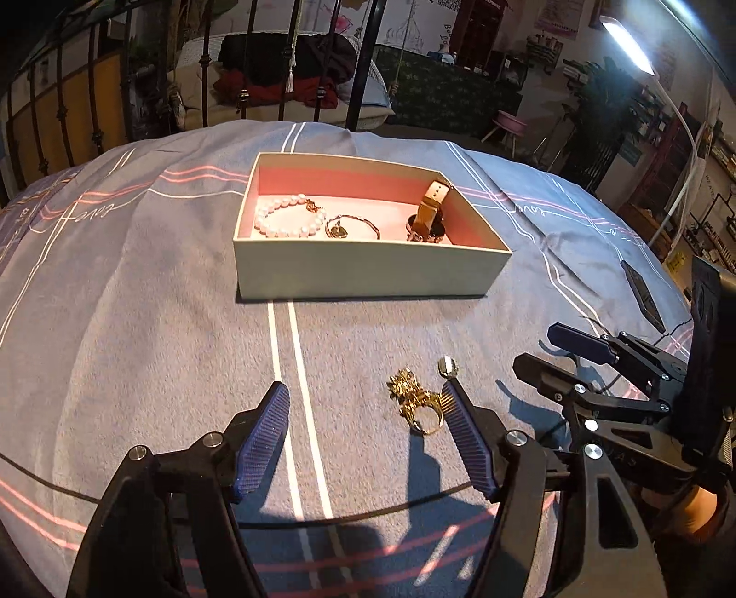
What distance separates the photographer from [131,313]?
0.143 meters

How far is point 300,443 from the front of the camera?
0.126 m

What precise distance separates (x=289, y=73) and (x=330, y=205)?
60.9 centimetres

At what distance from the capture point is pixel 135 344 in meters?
0.131

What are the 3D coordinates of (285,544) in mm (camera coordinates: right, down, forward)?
(-35, 100, 86)

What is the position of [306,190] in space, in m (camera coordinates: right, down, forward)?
(-0.063, -0.124, 0.268)

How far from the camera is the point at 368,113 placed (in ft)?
3.761

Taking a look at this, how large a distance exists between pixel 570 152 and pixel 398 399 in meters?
2.948

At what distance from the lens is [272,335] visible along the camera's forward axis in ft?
0.530

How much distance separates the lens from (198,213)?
8.58 inches

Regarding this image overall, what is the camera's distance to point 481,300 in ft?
0.731

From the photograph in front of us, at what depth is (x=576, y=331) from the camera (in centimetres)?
16.6

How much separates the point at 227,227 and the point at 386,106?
4.511 ft

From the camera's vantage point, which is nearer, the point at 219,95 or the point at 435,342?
the point at 435,342

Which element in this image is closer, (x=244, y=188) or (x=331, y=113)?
(x=244, y=188)

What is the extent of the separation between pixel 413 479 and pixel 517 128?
3.117 metres

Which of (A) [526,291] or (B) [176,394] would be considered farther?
(A) [526,291]
